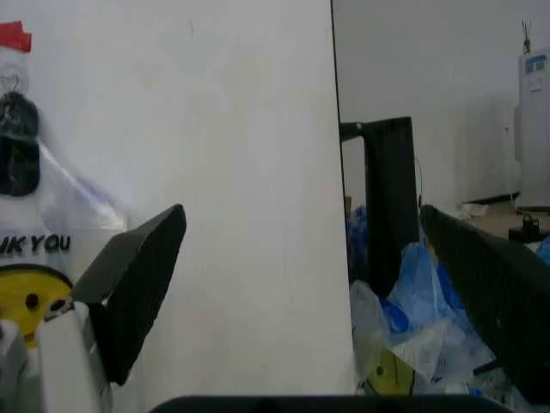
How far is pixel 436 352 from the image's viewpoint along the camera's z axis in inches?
22.12

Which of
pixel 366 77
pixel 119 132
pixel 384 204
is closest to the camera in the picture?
pixel 119 132

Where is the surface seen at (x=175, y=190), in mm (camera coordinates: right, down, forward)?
(-158, -22, 457)

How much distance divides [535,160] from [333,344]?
9.574ft

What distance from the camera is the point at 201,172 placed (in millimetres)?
465

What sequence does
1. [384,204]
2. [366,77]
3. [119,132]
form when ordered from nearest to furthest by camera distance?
[119,132]
[384,204]
[366,77]

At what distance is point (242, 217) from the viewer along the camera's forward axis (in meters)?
0.48

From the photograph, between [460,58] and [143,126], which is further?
[460,58]

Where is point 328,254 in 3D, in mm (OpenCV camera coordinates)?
(106, 64, 520)

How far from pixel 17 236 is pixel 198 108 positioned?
0.29m

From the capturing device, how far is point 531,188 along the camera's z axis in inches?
95.46

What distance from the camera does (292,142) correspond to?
1.628 feet

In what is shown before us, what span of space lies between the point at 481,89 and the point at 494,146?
45.6 cm

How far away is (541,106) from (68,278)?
10.985 feet

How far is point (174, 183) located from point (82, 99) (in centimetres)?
16.4

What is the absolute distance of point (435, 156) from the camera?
8.863ft

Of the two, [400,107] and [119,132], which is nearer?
[119,132]

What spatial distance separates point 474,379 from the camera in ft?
1.63

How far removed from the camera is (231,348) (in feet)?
1.60

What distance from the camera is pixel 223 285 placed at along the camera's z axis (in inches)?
18.87

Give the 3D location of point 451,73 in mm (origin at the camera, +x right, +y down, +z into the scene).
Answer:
(1732, -971, 2652)

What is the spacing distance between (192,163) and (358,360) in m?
0.41
